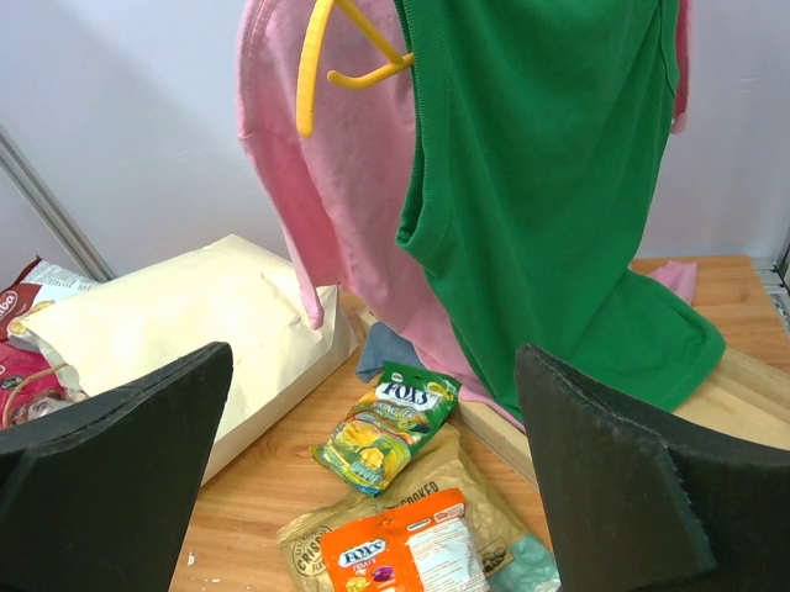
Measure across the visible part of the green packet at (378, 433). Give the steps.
Actual size ~ 15.0 cm
Edges: (341, 476), (432, 373)
Size in pixels = sqrt((432 - 341)**2 + (476 - 373)**2) = 137 px
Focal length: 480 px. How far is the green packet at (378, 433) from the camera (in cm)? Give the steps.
Depth = focal length * actual size / size in pixels = 480 * 15.0 / 137 = 52.6 cm
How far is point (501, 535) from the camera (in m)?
0.427
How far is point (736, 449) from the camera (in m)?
0.069
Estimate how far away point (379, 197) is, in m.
0.418
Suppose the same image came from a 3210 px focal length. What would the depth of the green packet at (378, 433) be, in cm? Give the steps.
Depth = focal length * actual size / size in pixels = 3210 * 15.0 / 137 = 351.5 cm
